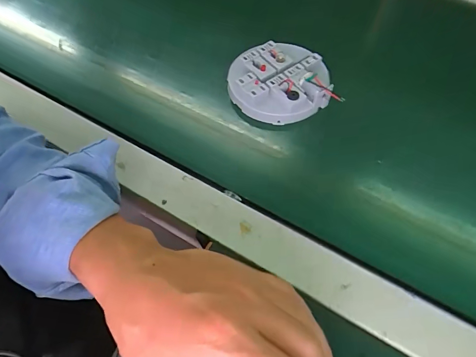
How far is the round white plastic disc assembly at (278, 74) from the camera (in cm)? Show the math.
Edge pixels: (227, 85), (332, 85)
True size ≈ 10.9 cm
Size in pixels = 332 − 227 = 105 px
Focal length ≈ 330 px
Depth = focal length × true size ÷ size in pixels = 330 × 10.9 ÷ 105 = 34.3 cm
